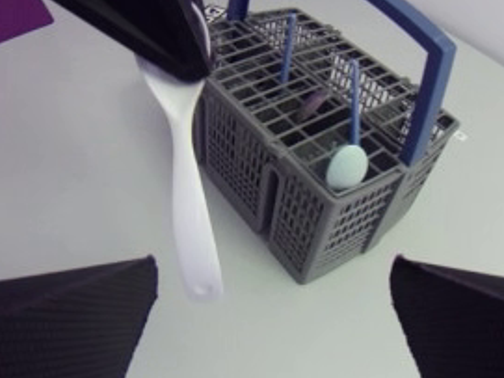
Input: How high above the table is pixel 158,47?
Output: about 23.8 cm
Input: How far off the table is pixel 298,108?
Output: about 11.7 cm
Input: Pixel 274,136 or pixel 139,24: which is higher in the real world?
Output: pixel 139,24
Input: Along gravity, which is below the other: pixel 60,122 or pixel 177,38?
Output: pixel 60,122
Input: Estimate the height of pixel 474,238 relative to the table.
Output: about 0.0 cm
